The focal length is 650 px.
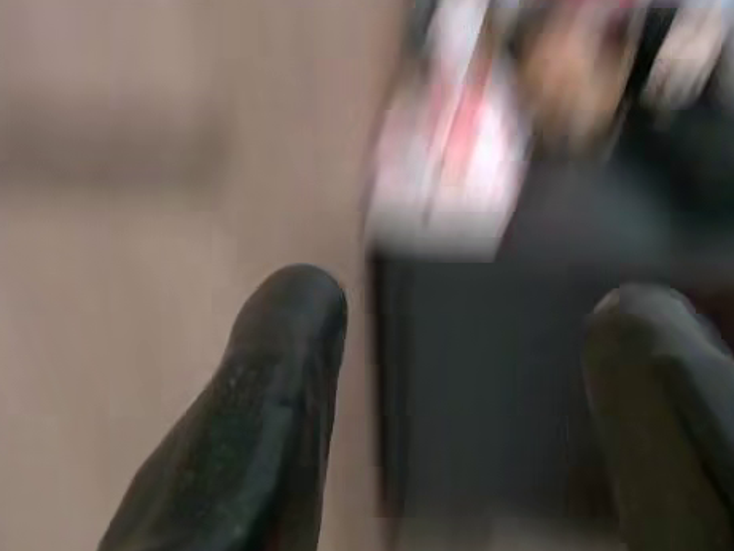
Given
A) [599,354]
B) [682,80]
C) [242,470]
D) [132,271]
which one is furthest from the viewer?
[682,80]

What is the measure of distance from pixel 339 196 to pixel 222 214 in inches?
5.45

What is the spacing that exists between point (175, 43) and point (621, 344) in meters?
0.174

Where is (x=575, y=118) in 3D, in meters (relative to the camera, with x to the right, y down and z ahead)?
(0.181, -0.137, 0.547)

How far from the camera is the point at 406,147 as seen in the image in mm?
427

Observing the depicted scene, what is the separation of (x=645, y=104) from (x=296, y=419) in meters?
0.584

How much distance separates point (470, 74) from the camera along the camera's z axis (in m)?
0.438

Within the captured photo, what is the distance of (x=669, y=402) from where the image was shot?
69 mm

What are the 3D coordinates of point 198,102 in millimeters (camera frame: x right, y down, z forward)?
(-55, -57, 218)

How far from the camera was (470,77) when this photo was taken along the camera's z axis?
43.6 cm

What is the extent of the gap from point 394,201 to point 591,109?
23.4cm

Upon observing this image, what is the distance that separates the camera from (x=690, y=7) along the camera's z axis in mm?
611

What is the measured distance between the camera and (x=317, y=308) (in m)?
0.092

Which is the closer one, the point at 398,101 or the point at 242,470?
the point at 242,470

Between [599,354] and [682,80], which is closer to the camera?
[599,354]

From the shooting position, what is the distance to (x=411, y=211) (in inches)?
17.65

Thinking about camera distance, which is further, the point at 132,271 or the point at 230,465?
the point at 132,271

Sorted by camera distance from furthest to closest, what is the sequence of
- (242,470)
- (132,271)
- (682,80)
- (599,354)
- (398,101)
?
(682,80)
(398,101)
(132,271)
(599,354)
(242,470)

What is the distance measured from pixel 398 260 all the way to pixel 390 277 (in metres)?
0.018

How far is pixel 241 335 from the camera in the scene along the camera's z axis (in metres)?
0.083

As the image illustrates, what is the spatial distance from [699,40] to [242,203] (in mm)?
563

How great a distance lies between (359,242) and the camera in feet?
1.401

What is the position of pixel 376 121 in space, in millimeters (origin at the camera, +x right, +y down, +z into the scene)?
(7, -102, 431)
